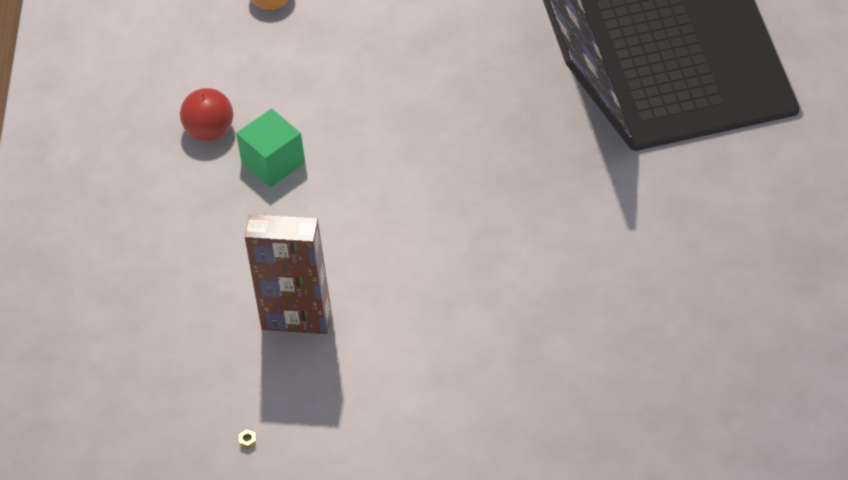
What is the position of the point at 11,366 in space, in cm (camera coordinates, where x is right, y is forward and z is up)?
(-52.0, 363.4, -15.9)

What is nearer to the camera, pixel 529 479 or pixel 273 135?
pixel 529 479

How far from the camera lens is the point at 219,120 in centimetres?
380.6

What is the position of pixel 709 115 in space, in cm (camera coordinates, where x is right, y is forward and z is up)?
(37.7, 380.3, 16.4)

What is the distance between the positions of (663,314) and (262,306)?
0.503 meters

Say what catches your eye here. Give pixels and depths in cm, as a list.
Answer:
- cube (270, 147): 375.3 cm

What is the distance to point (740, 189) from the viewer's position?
147.09 inches

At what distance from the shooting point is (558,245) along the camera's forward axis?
3.698 metres

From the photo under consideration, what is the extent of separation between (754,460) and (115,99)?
103.1 centimetres

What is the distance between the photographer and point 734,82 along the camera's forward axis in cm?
383.6

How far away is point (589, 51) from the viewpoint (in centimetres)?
379.5

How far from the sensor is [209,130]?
3.807 meters

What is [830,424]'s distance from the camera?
3497 mm

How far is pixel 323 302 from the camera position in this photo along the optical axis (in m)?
3.587

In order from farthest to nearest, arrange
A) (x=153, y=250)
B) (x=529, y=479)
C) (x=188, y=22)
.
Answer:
(x=188, y=22), (x=153, y=250), (x=529, y=479)

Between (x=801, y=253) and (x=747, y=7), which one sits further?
(x=747, y=7)

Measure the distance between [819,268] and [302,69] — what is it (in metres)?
0.767

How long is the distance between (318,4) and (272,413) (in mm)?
692
